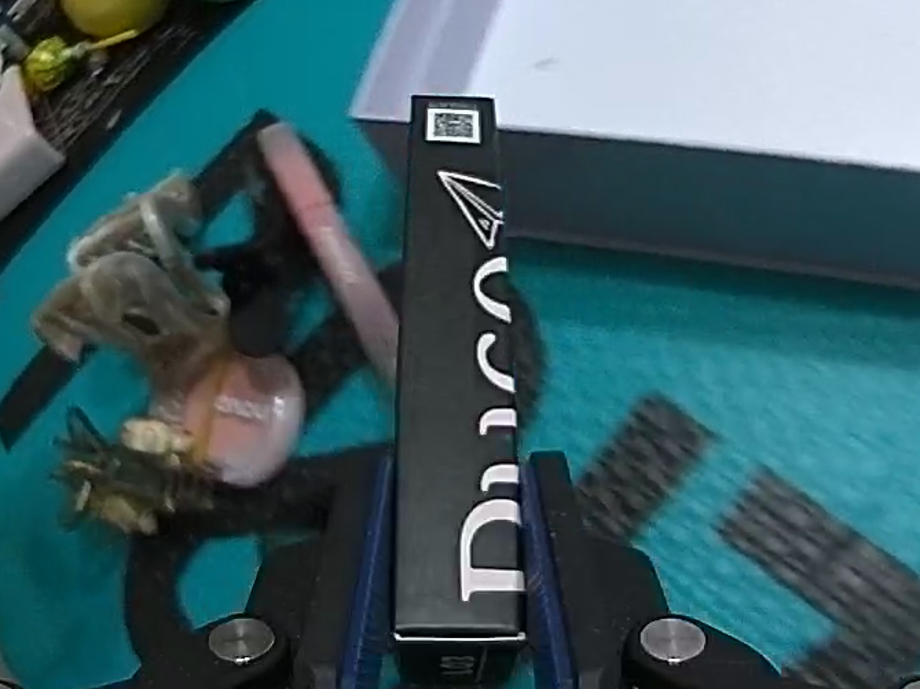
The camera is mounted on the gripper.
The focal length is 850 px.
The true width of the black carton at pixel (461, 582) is 1.8cm.
